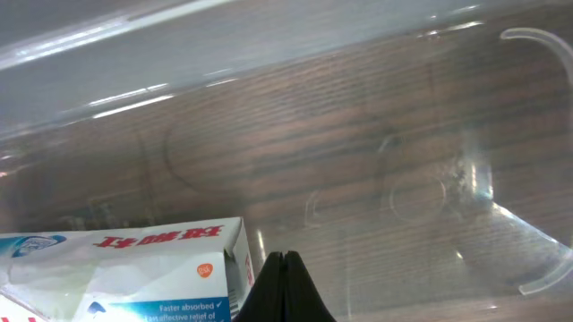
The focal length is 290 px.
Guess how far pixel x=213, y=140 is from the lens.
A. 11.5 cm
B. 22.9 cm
A
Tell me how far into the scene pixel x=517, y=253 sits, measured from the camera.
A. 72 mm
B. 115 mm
B
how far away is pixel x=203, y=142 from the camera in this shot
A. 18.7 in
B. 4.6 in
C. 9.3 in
B
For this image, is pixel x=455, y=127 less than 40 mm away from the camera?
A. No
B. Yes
A
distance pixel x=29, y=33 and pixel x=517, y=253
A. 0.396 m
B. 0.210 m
B
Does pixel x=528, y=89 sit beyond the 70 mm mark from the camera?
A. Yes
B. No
A
